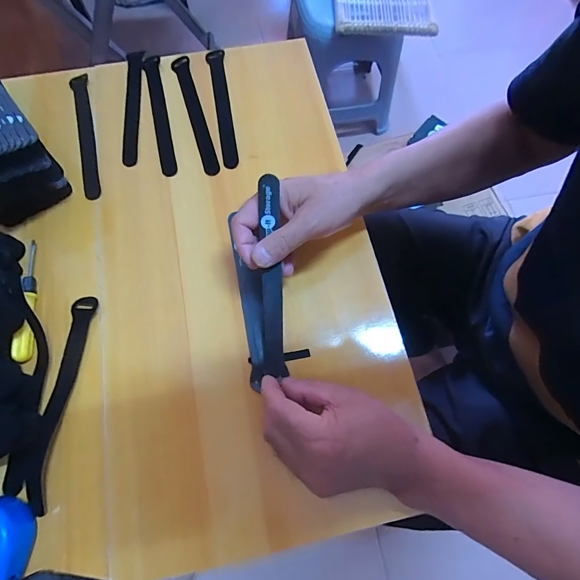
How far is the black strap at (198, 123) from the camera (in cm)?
43.4
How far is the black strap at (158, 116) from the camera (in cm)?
43.4
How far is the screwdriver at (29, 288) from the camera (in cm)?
34.3
